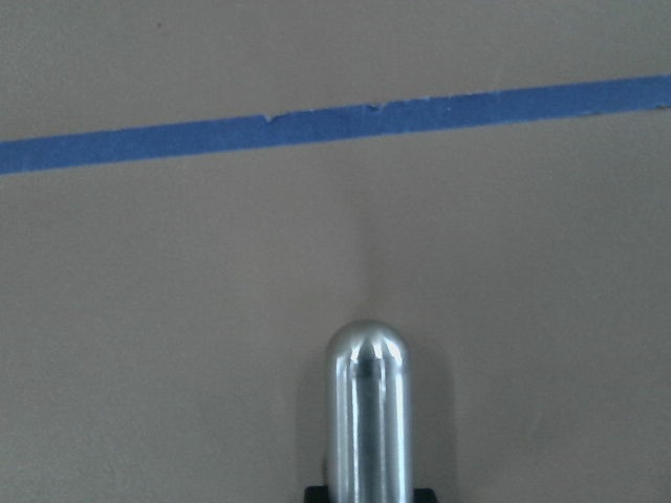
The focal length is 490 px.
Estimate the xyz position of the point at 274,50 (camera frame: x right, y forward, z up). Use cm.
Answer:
(-1.9, 14.6, 6.1)

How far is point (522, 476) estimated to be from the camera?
15.8cm

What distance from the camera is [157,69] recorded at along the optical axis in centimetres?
14.7

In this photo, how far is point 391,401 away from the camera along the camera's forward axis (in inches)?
5.78

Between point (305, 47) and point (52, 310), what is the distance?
113mm

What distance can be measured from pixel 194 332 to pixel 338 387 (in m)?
0.048

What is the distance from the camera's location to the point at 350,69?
0.147 metres

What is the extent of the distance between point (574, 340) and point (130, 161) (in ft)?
0.489

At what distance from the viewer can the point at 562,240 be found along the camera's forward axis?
0.151m

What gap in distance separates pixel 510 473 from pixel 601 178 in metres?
0.098

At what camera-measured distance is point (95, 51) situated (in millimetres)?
147

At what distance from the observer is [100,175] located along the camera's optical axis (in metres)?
0.150

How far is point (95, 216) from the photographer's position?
15.1cm

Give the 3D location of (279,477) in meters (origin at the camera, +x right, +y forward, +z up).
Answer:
(-0.018, 0.158, -0.073)

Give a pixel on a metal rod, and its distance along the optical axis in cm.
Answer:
[367, 414], 14.4 cm
